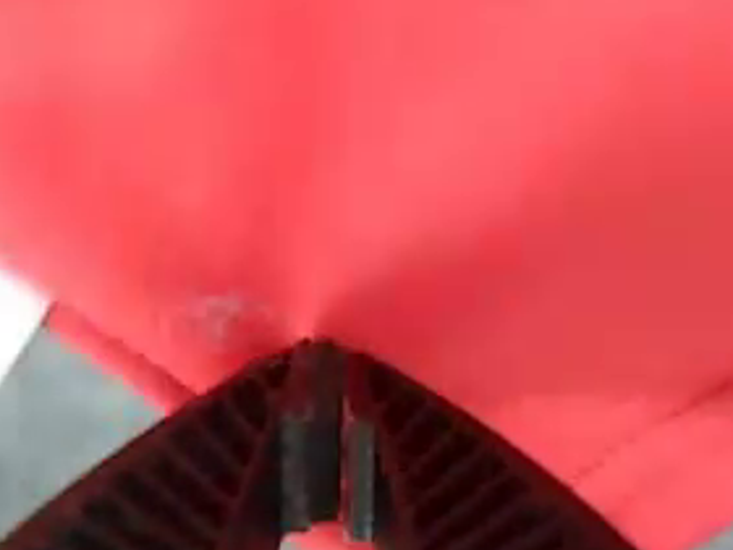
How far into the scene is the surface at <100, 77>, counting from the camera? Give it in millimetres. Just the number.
127

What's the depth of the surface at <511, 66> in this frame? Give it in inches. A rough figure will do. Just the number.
5

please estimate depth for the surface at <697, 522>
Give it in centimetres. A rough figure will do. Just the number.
15

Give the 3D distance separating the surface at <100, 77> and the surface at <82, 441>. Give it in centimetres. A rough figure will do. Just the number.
7

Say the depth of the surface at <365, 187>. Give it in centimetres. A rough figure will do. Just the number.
13

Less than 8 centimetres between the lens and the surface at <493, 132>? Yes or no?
No

